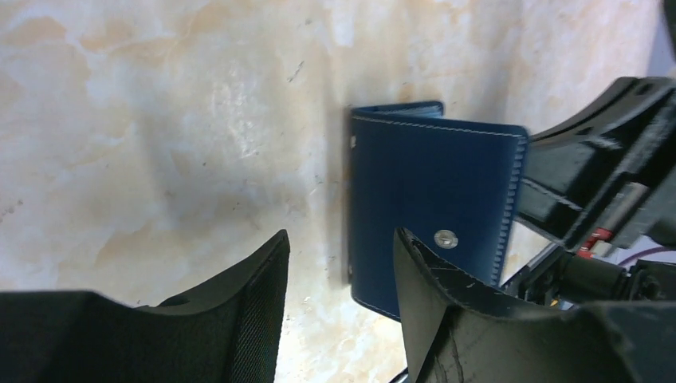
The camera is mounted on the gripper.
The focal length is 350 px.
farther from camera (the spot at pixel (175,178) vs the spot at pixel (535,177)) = spot at pixel (535,177)
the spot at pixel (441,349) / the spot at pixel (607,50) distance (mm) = 453
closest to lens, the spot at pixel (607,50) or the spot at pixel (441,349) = spot at pixel (441,349)
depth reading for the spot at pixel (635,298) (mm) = 357
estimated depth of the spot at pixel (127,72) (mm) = 113
